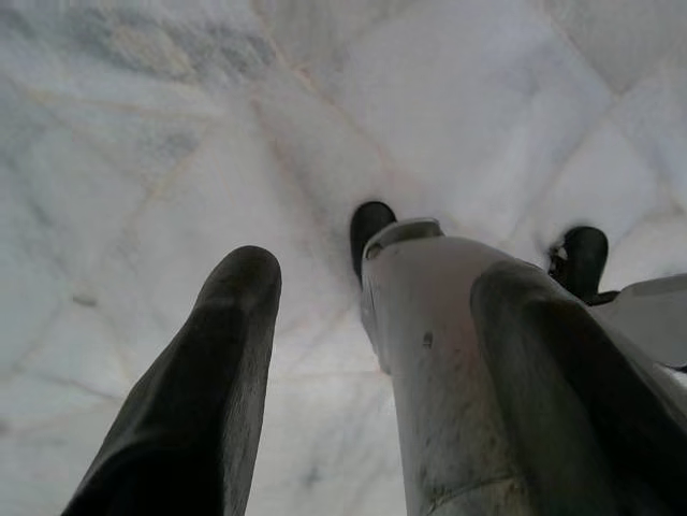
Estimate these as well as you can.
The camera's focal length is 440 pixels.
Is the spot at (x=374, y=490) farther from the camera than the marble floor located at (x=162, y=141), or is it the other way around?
spot at (x=374, y=490)
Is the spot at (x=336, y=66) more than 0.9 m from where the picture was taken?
no
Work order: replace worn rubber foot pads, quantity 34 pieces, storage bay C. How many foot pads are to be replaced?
34 pieces
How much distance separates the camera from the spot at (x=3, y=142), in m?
0.554
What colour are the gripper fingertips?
The gripper fingertips are black.
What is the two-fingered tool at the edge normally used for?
Grasping and holding objects
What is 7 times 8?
56
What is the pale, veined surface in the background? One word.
Floor
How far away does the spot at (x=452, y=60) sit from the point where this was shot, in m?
0.575
